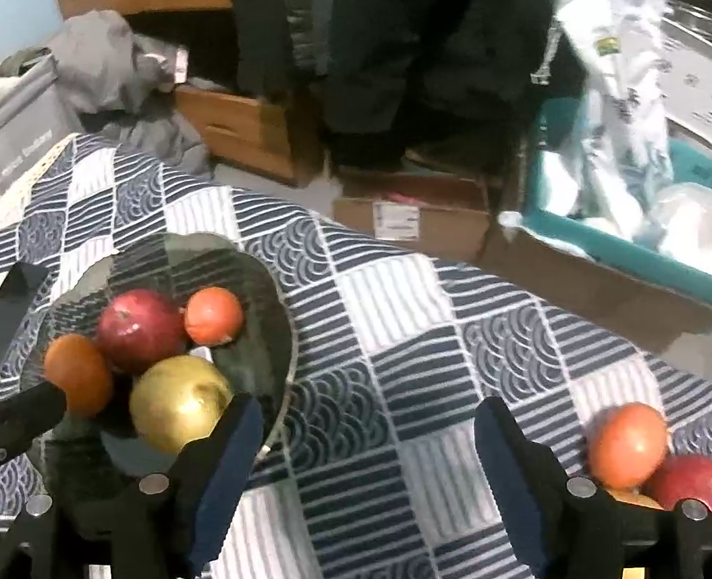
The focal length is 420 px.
From where this photo was taken, how far away is the spot at (277,150)?
Answer:
832 mm.
i need the depth for the spot at (417,5)
Answer:
402 mm.
What's the range from the camera to the spot at (63,271)?
Answer:
373 mm.
Find which of the spot at (589,337) and the spot at (609,182) lies farther from the camera.
Answer:
The spot at (609,182).
camera to the spot at (229,221) distance pls
Answer:
374 mm.
Range to the spot at (133,203)?
Answer:
399 mm.
